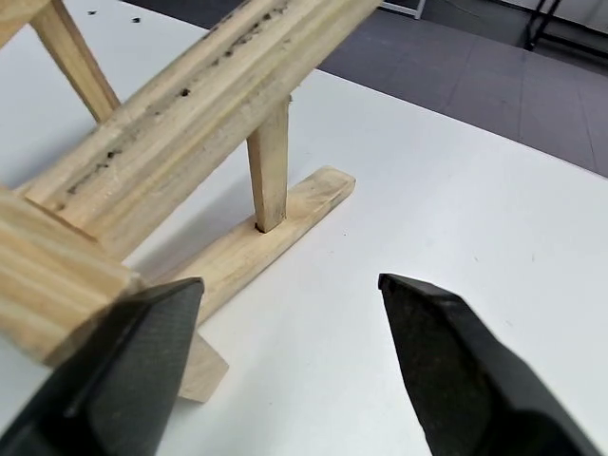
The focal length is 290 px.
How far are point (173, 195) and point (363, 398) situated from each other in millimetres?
161

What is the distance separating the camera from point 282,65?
0.14m

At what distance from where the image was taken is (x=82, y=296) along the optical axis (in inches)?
3.16

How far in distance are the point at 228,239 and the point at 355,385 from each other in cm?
13.8

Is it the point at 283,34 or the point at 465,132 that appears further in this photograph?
the point at 465,132

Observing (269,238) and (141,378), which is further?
(269,238)

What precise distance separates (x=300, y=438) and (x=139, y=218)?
0.487ft

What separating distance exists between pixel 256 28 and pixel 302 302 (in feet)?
0.55

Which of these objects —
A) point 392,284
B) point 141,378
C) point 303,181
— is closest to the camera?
point 141,378

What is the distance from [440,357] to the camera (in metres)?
0.07

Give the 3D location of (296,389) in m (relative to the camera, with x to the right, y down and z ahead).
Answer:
(-0.003, 0.089, 0.182)

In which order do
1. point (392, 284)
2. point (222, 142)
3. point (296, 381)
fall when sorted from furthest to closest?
point (296, 381) → point (222, 142) → point (392, 284)

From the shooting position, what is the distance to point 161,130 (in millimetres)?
118

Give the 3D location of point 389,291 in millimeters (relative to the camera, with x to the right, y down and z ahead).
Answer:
(30, 14, 97)

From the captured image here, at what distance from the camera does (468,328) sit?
2.46 inches

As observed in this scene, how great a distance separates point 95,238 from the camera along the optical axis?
0.10 meters

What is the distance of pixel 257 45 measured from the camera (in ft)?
0.45

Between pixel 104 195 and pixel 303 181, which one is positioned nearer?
pixel 104 195

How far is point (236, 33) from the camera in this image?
0.14m

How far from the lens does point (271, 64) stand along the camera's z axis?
5.37 inches

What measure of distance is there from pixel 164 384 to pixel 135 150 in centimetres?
9.0

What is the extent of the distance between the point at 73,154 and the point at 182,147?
4.5 cm

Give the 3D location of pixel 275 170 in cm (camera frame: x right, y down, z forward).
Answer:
(-1.7, -5.3, 19.2)
